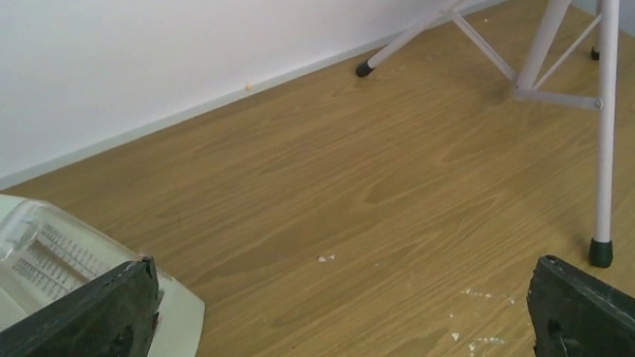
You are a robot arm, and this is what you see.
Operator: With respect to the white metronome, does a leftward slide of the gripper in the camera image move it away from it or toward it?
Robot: Toward it
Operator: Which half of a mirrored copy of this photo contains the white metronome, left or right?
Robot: Right
